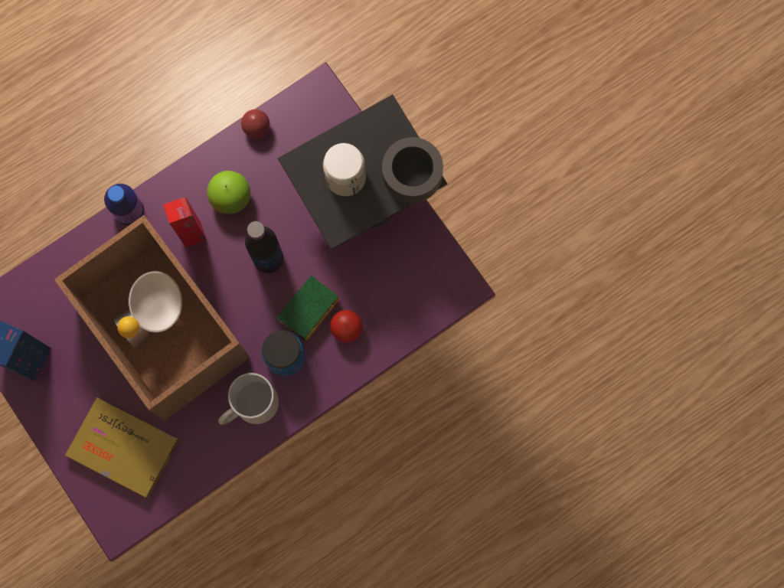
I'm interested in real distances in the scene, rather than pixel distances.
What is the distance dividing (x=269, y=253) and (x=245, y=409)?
0.310 metres

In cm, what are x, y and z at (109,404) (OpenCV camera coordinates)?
(-53.6, 21.0, 257.5)

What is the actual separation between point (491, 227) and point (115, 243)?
118.8cm

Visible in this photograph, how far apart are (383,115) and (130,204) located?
511 mm

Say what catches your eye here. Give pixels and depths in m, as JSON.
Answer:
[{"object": "sponge", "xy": [308, 308], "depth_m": 2.598}]

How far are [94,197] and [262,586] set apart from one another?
1.056 metres

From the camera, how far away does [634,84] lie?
3.474 metres

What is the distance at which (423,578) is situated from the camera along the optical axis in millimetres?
3234

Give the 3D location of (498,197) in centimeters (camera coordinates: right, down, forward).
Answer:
(26.7, -24.2, 341.8)

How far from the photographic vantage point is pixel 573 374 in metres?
3.328

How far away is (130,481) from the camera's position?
2546 mm

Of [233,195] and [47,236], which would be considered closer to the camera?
[233,195]

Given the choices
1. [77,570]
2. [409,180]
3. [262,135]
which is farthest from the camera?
[77,570]

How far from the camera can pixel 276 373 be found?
2.580m

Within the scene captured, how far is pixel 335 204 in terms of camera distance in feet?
8.233

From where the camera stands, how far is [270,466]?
3.290 metres

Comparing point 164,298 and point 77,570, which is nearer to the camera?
point 164,298

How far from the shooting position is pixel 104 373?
2612 millimetres
